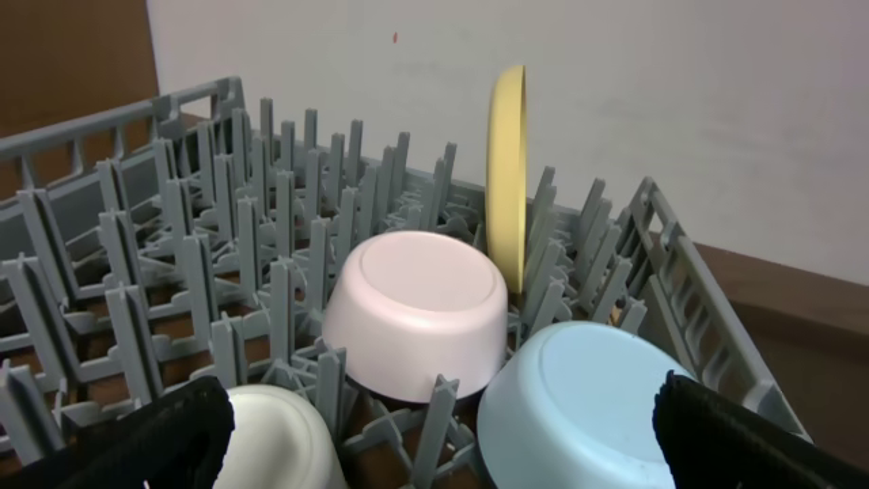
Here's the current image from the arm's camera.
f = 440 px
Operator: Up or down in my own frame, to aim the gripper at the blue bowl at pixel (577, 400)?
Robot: Down.
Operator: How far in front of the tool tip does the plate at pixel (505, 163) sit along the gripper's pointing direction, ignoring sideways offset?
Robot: 0.206 meters.
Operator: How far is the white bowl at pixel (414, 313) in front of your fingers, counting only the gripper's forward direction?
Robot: 0.119 meters.
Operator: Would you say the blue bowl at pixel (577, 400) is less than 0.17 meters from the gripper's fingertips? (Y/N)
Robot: Y.
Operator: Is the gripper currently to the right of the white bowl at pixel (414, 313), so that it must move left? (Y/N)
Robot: Y.
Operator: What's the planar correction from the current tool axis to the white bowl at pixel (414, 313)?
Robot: 0.011 meters left / 0.060 meters down.
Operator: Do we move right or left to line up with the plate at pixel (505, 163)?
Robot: Right.
